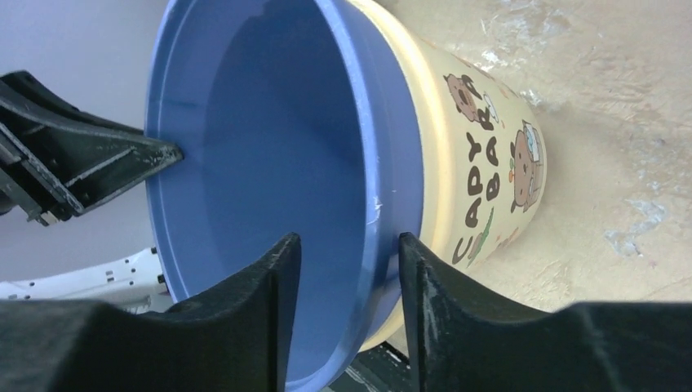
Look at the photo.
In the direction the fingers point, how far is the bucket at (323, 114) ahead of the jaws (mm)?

~158 mm

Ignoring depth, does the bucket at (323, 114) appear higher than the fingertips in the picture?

yes

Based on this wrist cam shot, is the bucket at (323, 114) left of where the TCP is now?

yes

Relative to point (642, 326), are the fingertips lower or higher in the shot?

higher

